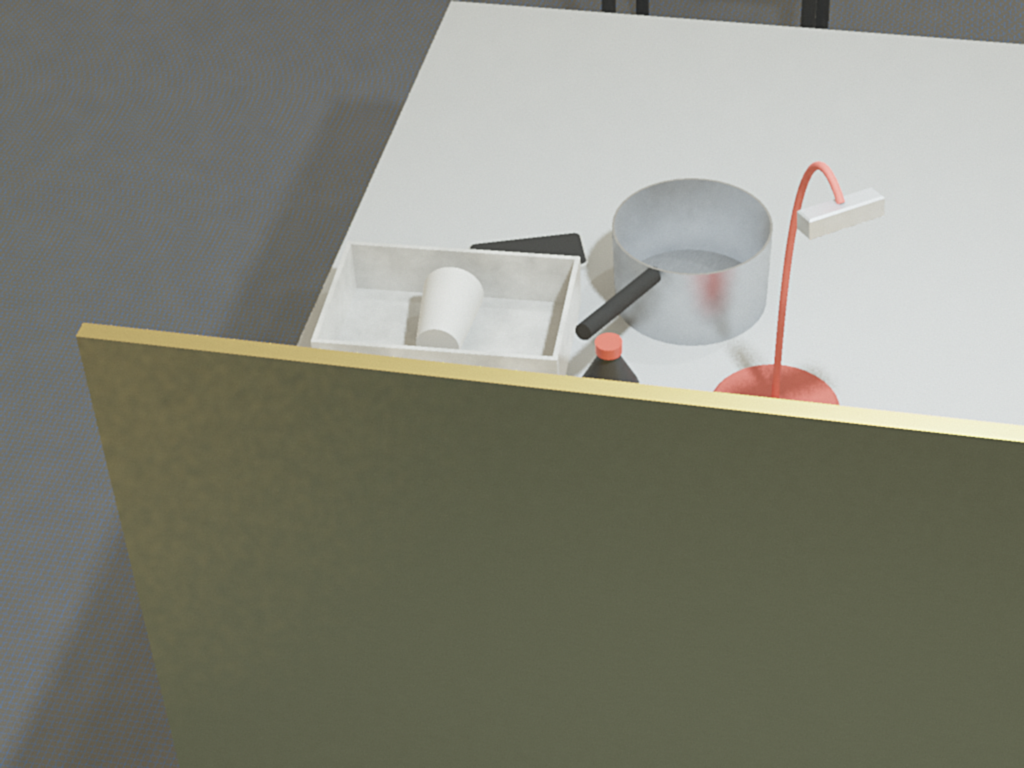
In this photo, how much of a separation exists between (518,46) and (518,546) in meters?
1.29

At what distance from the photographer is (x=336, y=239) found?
3.83m

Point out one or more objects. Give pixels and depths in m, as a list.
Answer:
- pot [688,243]: 2.644 m

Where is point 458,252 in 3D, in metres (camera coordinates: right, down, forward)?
(-0.068, -0.167, 2.553)

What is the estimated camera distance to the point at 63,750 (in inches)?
115.40

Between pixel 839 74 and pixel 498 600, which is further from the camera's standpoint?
pixel 839 74

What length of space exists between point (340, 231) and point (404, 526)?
1945mm

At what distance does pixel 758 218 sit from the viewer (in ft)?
8.37

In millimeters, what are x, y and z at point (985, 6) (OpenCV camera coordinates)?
(1022, -815, 4353)

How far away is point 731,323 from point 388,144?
0.64 m

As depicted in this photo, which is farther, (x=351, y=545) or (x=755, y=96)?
(x=755, y=96)

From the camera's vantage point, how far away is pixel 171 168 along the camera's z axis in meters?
4.02

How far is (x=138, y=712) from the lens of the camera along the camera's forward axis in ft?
9.77

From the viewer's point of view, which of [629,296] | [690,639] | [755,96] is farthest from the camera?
[755,96]

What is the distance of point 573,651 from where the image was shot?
202.9 cm

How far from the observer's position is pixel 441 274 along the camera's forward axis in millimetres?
2514

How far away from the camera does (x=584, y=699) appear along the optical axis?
6.808ft

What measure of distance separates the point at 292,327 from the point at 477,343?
45.78 inches
